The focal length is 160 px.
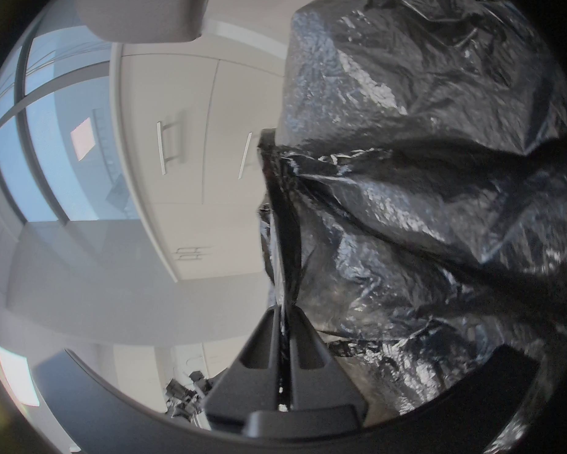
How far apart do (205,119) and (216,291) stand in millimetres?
1079

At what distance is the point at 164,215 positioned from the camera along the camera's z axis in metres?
0.493

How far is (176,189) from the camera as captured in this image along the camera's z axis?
0.428 metres

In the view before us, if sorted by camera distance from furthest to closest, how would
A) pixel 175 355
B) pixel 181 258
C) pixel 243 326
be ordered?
pixel 175 355 > pixel 243 326 > pixel 181 258

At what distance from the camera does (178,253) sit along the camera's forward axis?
2.348 ft

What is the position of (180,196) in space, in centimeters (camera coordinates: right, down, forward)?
(-33.1, -9.7, 45.5)

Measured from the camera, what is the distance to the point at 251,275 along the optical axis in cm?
123.2

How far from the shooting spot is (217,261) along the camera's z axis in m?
0.909

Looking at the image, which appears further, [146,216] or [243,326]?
[243,326]

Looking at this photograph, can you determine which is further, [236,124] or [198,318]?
[198,318]

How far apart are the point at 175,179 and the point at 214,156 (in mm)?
139

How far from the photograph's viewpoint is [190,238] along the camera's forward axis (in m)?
0.653

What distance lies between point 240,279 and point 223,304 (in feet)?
0.744

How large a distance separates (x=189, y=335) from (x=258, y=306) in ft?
1.716

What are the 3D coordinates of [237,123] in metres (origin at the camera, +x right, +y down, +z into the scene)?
(-0.111, -0.250, 0.336)

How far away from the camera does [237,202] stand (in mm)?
564

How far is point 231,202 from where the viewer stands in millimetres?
556

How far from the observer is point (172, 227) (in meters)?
0.556

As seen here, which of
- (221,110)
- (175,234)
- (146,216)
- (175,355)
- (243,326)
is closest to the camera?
(221,110)

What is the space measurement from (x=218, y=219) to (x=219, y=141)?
32.6 cm

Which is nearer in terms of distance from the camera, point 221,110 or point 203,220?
point 221,110

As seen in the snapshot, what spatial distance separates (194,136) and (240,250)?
65.5 centimetres

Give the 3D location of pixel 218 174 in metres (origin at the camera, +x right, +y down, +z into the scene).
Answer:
(-0.192, -0.156, 0.442)
